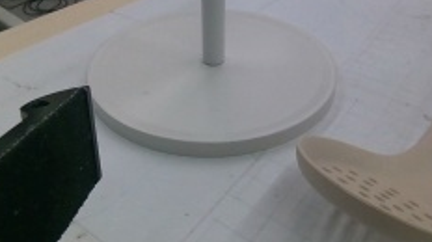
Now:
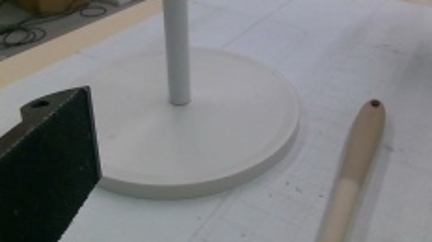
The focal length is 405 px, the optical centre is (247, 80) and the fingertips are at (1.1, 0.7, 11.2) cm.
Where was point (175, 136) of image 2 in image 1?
[209, 95]
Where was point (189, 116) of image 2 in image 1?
[222, 76]
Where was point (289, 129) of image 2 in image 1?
[325, 94]
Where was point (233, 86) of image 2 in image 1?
[268, 49]
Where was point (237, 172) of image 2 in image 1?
[270, 133]
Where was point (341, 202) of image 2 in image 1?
[378, 170]
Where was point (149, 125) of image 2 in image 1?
[182, 83]
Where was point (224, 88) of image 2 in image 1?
[258, 51]
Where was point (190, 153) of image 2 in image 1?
[223, 112]
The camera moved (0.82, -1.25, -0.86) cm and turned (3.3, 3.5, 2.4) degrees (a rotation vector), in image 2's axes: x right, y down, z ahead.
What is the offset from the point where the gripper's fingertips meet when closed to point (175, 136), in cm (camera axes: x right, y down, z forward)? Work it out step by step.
In image 1: (209, 95)
Lens distortion: small, but there's too little parallax to triangulate reliably
Estimated depth: about 30.9 cm
Right of the camera = (x - centre x) * depth / focal length = (175 - 247) * 30.9 / 405 = -5.5 cm
Down from the camera = (y - centre y) * depth / focal length = (136 - 80) * 30.9 / 405 = 4.3 cm
Offset = (right, down, depth) - fingertips = (-5.5, 4.3, 30.9) - (1.1, 0.7, 11.2) = (-6.6, 3.6, 19.7) cm
Would closing now pinch that exact spot? no
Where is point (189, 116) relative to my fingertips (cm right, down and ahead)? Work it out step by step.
In image 1: (222, 76)
Lens distortion: small
Without the rotation = (222, 76) rotated by (-3.3, -3.5, -2.4) degrees = (197, 101)
Disparity in y = 101 - 116 = -15 px
Pixels from centre = 101 - 80 = 21 px
Depth = (focal length * move down - pixels from centre * move ahead) / disparity = (405 * (-1.25) - 21 * (-0.86)) / (-15) = (-506.25 - (-18.06)) / (-15) = -488.19 / (-15) = 32.5 cm
Right of the camera = (x - centre x) * depth / focal length = (189 - 247) * 32.5 / 405 = -4.7 cm
Down from the camera = (y - centre y) * depth / focal length = (116 - 80) * 32.5 / 405 = 2.9 cm
Offset = (right, down, depth) - fingertips = (-4.7, 2.9, 32.5) - (1.1, 0.7, 11.2) = (-5.8, 2.2, 21.3) cm
Would closing now pinch that exact spot? no
